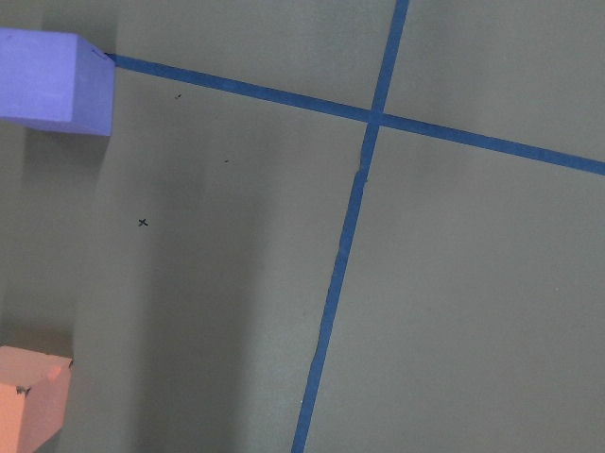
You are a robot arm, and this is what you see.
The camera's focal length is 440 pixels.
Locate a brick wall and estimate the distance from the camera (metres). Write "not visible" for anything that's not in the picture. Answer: not visible
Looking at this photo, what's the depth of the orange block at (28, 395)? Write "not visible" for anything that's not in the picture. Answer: 0.308 m
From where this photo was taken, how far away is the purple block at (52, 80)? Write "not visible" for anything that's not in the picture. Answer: 0.290 m
